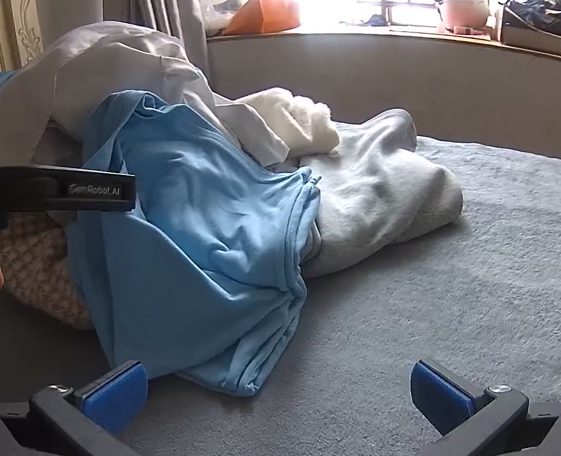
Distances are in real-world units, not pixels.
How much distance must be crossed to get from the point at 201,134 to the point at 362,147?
0.227m

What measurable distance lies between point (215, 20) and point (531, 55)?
1.173m

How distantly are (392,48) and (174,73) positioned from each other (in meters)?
1.069

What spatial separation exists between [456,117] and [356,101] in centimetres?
34.6

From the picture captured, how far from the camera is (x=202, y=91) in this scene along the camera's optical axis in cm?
44.8

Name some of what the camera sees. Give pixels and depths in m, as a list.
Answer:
- grey bedspread [533,272]: 0.347 m
- light blue T-shirt [195,239]: 0.317 m

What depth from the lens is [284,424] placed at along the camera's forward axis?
23.7 cm

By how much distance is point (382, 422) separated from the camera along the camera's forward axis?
0.756ft

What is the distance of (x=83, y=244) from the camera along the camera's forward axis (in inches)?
11.45

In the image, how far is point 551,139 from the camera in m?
1.133

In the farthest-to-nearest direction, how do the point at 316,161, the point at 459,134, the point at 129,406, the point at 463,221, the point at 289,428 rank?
the point at 459,134 > the point at 316,161 > the point at 463,221 > the point at 289,428 > the point at 129,406

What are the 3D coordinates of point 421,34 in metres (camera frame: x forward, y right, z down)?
(1.225, 0.465, -0.657)

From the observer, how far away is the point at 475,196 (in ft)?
1.594

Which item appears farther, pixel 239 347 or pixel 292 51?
pixel 292 51

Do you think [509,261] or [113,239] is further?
[509,261]

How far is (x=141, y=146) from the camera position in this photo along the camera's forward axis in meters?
0.349

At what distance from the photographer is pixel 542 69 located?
3.480 ft

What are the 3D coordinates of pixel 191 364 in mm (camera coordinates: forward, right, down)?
(271, -62, 94)
